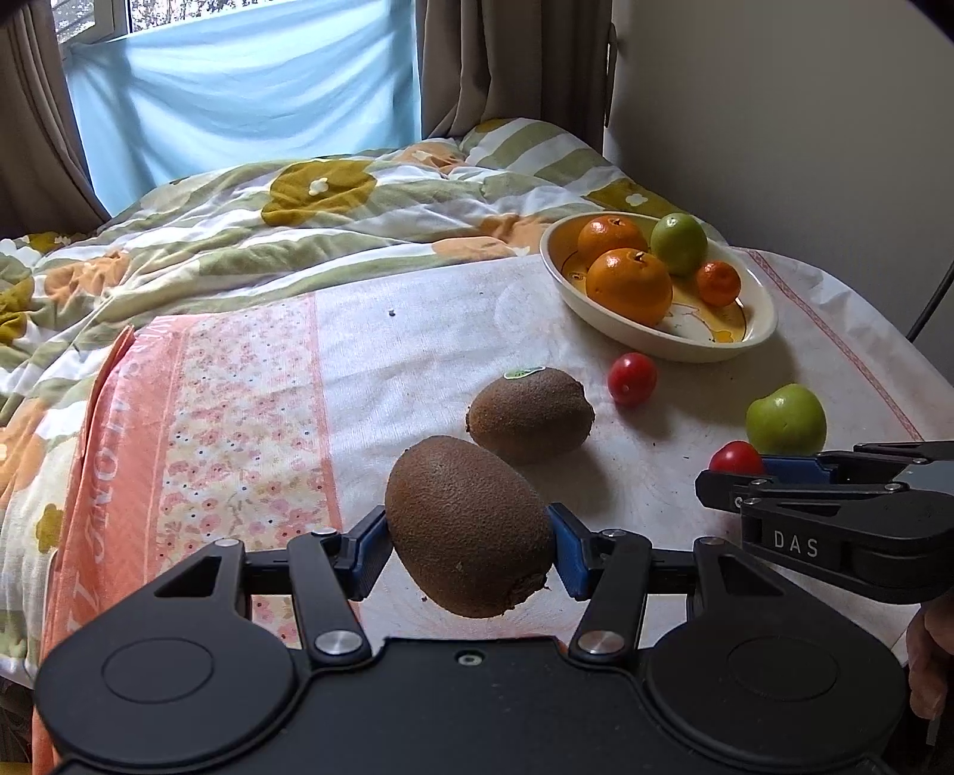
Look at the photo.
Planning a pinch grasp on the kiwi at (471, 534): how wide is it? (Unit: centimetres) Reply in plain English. To grasp the kiwi at (471, 534), the gripper must open about 4.6 cm.
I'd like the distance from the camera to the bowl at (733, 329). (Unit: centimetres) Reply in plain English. In this image, the depth of the bowl at (733, 329) is roughly 31.2 cm.
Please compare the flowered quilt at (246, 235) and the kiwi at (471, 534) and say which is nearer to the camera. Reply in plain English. Looking at the flowered quilt at (246, 235) and the kiwi at (471, 534), the camera sits closer to the kiwi.
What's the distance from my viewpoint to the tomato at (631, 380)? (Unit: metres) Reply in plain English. From the viewpoint of this photo, the tomato at (631, 380) is 0.248 m away.
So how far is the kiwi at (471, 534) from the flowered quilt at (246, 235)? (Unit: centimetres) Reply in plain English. The 3D distance between the kiwi at (471, 534) and the flowered quilt at (246, 235) comes to 89.0 cm.
